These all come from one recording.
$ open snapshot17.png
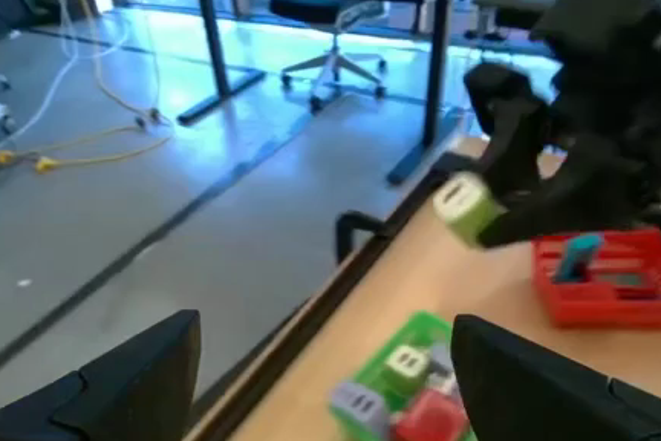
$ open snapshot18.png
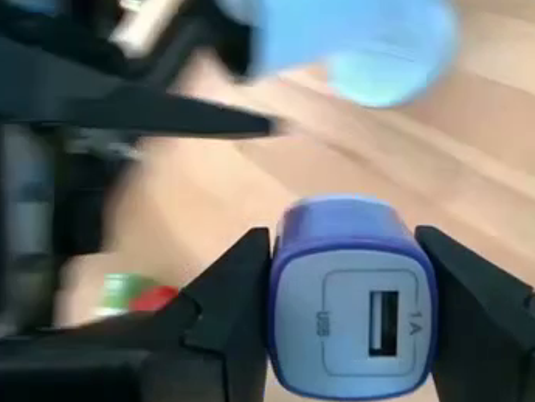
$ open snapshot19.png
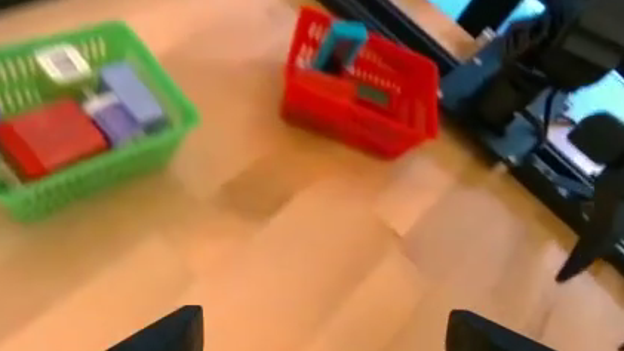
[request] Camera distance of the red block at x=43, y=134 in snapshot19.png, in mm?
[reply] About 304 mm from the camera.
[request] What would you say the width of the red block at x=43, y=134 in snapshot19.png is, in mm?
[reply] Roughly 60 mm.
